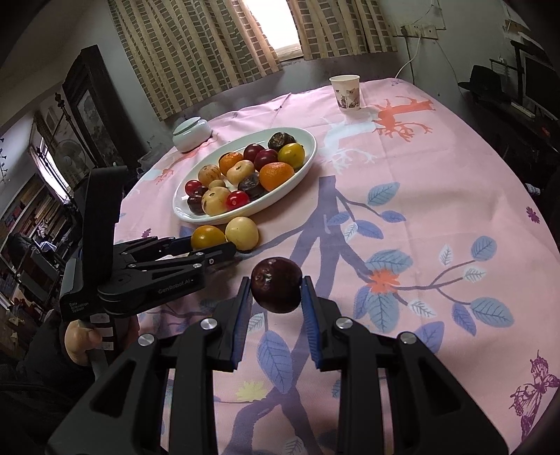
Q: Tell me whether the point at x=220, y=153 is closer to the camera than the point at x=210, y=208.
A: no
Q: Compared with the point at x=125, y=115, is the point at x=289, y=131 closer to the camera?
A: yes
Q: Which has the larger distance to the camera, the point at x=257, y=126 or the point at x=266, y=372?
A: The point at x=257, y=126 is the farther one.
